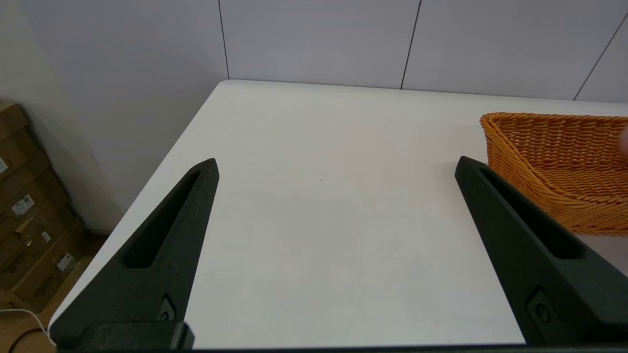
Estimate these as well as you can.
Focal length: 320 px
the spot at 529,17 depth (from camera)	622 millimeters
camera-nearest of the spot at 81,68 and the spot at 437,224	the spot at 437,224
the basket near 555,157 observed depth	495 millimeters
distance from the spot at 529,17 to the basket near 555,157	317 millimeters
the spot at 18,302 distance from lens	896 millimeters
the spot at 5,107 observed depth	791 millimeters
